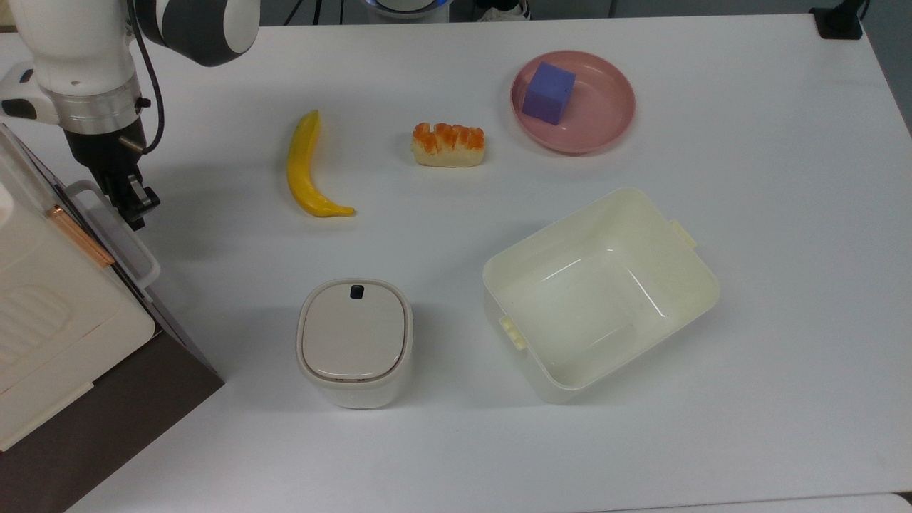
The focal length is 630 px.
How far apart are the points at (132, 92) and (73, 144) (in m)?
0.089
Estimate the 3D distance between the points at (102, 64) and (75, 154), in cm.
12.9
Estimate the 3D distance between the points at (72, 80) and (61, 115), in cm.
4.8
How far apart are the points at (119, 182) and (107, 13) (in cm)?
20.1
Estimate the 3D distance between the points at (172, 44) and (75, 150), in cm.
15.7
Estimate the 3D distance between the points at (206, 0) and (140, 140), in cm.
18.6
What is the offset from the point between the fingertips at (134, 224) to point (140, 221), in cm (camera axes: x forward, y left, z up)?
-1.4, -1.5, 0.3
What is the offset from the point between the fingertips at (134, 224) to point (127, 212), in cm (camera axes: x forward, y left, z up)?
-5.4, -1.9, 1.1
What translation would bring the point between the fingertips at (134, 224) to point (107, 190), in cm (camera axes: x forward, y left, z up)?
-5.8, 0.1, 3.6
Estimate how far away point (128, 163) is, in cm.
67.5
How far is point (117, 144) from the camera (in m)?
0.651
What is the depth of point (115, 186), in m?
0.706
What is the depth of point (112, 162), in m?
0.661
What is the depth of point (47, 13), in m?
0.522
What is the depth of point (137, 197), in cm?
69.8
